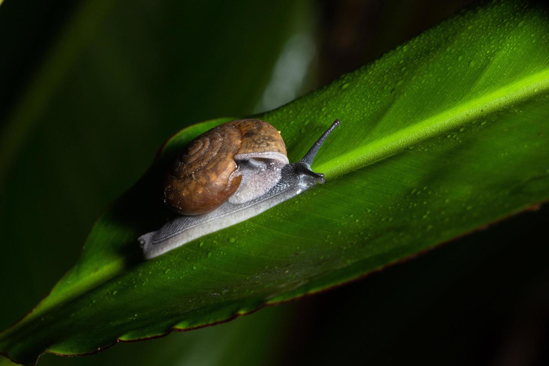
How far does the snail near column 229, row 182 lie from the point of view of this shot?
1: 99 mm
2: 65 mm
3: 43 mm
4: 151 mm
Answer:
1
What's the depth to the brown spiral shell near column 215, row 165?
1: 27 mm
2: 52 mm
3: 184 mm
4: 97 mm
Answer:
4
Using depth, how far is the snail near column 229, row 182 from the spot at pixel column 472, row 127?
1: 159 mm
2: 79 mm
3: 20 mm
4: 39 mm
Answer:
4
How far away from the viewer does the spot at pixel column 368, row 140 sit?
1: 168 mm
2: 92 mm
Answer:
2
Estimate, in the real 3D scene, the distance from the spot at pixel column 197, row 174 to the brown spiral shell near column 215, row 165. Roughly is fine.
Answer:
4 mm
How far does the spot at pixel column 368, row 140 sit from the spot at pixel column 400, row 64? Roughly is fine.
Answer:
14 mm
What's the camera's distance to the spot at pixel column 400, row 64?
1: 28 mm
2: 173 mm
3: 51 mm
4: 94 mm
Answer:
4
